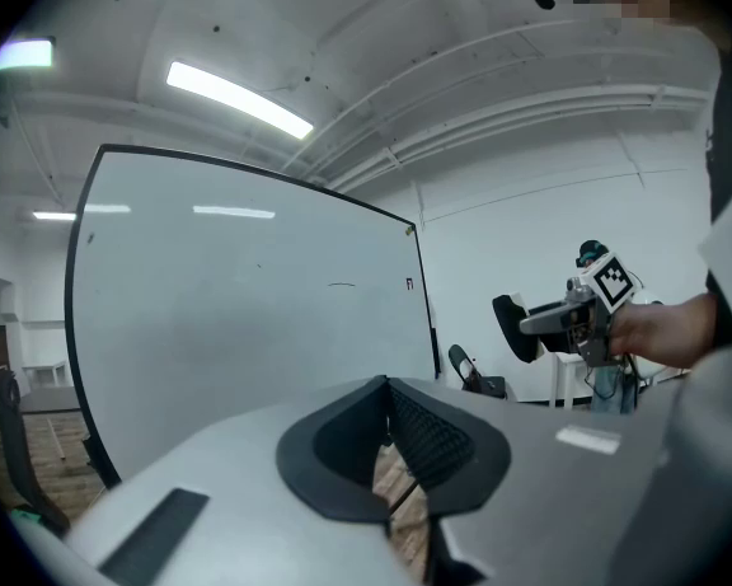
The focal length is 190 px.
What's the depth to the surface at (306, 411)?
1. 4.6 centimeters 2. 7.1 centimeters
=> 2
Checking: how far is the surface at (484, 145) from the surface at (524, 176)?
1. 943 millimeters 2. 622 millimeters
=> 2
